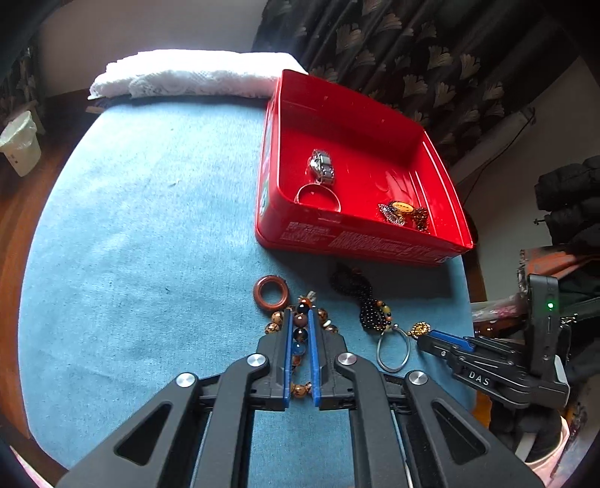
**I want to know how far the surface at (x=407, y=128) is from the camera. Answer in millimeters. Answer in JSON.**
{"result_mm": 314}

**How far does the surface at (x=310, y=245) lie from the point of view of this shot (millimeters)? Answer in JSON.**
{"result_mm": 200}

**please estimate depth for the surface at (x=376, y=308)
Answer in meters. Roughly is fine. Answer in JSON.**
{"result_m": 0.21}

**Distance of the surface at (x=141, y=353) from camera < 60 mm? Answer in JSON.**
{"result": false}

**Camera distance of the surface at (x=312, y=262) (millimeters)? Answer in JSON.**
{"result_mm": 215}

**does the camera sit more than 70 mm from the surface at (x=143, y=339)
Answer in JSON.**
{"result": true}

